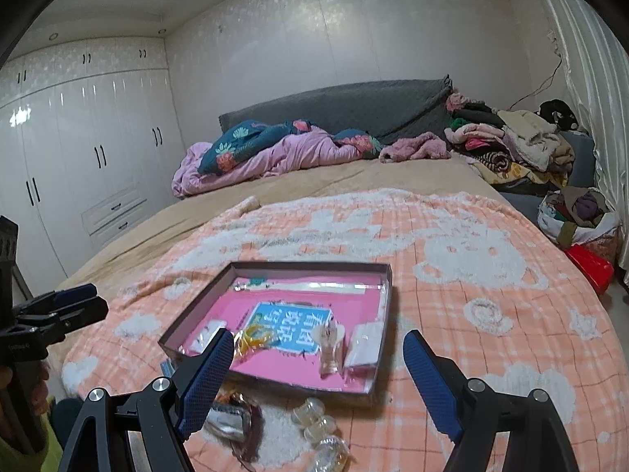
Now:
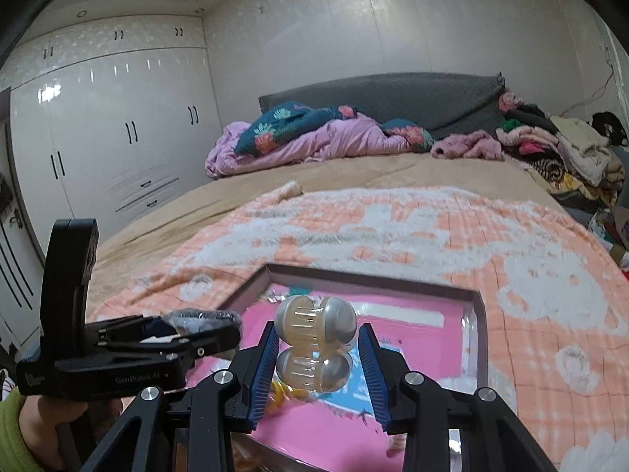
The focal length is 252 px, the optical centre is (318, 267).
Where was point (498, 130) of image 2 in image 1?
[446, 129]
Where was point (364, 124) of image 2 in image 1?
[316, 137]
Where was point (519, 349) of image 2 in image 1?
[428, 304]
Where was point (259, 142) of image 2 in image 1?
[220, 161]
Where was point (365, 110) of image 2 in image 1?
[319, 122]
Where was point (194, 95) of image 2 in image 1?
[158, 116]
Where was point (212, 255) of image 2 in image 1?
[187, 263]
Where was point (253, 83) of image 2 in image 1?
[214, 101]
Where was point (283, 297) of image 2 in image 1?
[245, 286]
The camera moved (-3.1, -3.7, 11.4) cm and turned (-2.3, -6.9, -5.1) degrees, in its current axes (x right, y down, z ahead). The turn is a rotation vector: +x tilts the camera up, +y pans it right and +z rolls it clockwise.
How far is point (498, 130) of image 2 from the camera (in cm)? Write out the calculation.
Match in image 1: (446, 129)
Lens distortion: too large to triangulate
Depth by eye ≈ 127.1 cm
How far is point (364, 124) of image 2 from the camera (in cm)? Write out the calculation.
Match in image 1: (316, 137)
Lens distortion: too large to triangulate
Depth by eye ≈ 130.6 cm
